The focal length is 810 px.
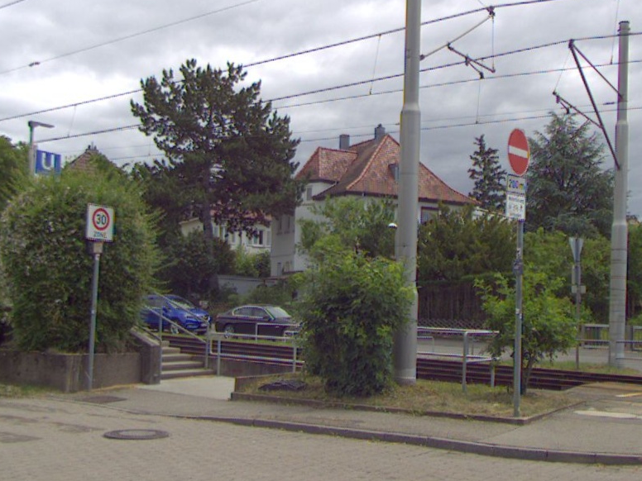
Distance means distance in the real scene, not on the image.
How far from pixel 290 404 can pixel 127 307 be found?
4885mm

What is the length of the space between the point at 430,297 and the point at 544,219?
21979 mm

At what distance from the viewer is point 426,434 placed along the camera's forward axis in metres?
9.26

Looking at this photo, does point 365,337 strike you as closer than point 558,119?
Yes

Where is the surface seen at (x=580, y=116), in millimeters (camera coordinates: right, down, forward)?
(18131, -8327, 58326)

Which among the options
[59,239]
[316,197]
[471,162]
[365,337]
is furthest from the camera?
[471,162]

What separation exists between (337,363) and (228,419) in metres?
2.66

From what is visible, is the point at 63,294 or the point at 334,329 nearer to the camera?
the point at 334,329

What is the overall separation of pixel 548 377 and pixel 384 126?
37.0 m

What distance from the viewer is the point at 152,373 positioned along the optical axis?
50.6ft

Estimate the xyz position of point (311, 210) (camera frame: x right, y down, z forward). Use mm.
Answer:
(-621, -1699, 48755)

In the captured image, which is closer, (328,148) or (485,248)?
(485,248)

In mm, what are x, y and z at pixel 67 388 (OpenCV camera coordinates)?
(-4331, 2418, 13628)

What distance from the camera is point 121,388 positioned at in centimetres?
1362

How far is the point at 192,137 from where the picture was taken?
51847mm

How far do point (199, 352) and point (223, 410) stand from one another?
6830mm

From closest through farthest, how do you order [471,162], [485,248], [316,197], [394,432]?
[394,432] < [485,248] < [316,197] < [471,162]

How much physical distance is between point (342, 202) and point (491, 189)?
19211 mm

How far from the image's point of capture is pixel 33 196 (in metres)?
14.3

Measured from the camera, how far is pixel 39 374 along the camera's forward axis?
558 inches

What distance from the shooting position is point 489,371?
1518 centimetres

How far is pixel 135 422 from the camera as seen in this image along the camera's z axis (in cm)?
976

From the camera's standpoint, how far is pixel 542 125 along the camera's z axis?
57.4 metres
